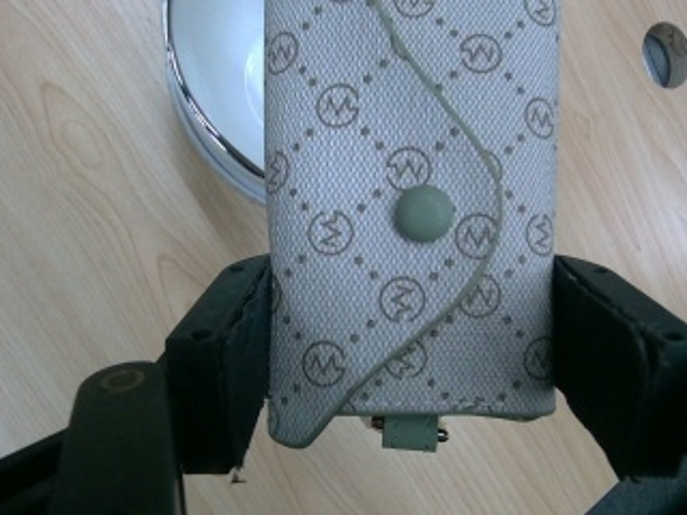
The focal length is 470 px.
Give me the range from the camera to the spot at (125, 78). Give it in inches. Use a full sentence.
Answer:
Measured from the camera, the spot at (125, 78) is 9.5 inches away.
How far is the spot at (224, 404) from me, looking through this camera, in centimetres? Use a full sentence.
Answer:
In this image, the depth of the spot at (224, 404) is roughly 6.8 centimetres.
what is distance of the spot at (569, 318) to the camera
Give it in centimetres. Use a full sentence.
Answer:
The depth of the spot at (569, 318) is 8.2 centimetres.
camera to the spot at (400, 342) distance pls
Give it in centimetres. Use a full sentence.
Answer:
The camera sees the spot at (400, 342) at a depth of 8.6 centimetres.
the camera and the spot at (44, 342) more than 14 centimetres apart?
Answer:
yes
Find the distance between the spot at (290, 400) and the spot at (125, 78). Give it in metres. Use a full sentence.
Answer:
The distance of the spot at (290, 400) from the spot at (125, 78) is about 0.216 metres.
